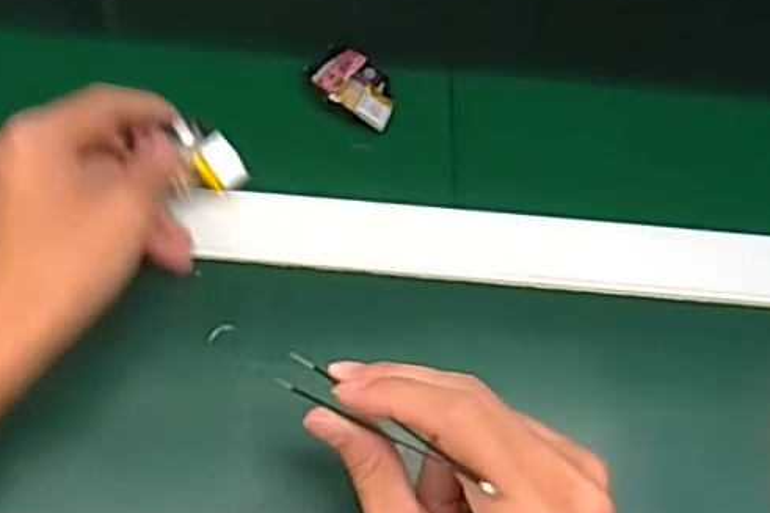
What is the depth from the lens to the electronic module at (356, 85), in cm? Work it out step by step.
Opposite edges: (324, 58), (389, 124)
Physical size across the view ≈ 5.3 cm
Size in pixels = √((389 − 324)² + (124 − 58)²) = 93 px
Focal length ≈ 870 px
Distance = focal length × physical size ÷ size in pixels = 870 × 5.3 ÷ 93 = 49.6 cm
